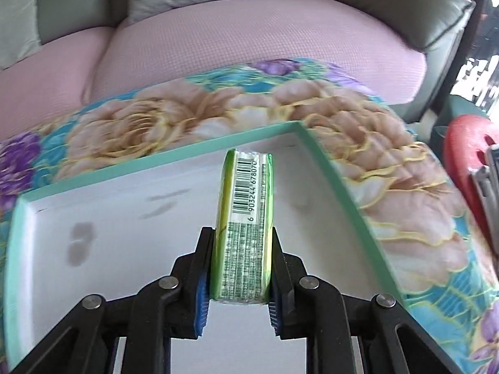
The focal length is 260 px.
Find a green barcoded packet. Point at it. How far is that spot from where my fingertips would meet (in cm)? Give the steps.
Where the fingertips would meet: at (237, 238), depth ≈ 12.9 cm
Green barcoded packet: at (241, 272), depth ≈ 8.4 cm
Forward = object depth - fingertip depth = 8.4 - 12.9 = -4.5 cm
Right of the fingertips ≈ 0.1 cm
Down from the fingertips ≈ 0.0 cm
Straight-line distance = √(forward² + right² + down²) = √((-4.5)² + 0.1² + 0.0²) = 4.5 cm
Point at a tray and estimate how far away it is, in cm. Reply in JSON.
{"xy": [107, 231], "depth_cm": 19.5}
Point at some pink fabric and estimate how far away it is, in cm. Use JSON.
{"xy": [204, 37], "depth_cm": 42.9}
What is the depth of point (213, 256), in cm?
8.9
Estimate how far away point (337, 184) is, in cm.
18.5
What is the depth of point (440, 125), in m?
0.713
